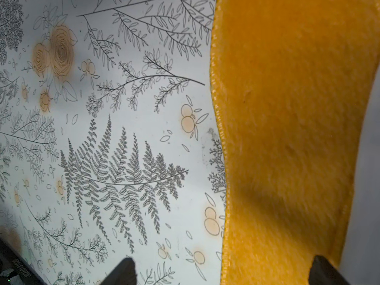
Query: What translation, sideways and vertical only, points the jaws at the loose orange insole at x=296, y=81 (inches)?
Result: Right by 1.3 inches and up by 2.3 inches
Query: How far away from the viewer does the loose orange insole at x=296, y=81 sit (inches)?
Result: ~4.3 inches
